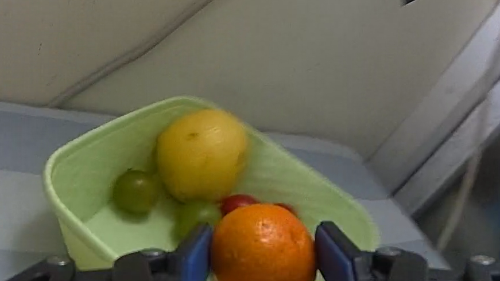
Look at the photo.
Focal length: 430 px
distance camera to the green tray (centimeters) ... 20.8
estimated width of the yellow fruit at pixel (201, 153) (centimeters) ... 5.7
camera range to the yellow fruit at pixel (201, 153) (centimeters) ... 24.9
